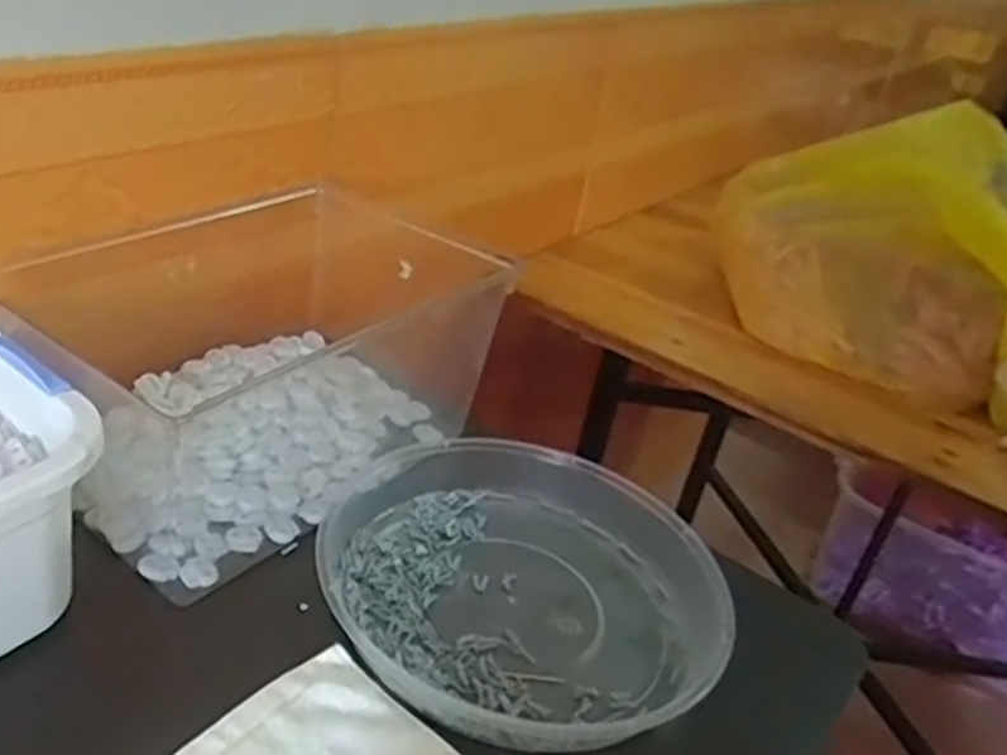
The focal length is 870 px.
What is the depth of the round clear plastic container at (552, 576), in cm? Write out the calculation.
Edges: (322, 589), (731, 592)
True span ≈ 24.4 cm
Span in the image = √((731 − 322)² + (592 − 589)²) = 409 px
Distance from the camera = focal length × true span / span in the image = 870 × 24.4 / 409 = 51.9 cm
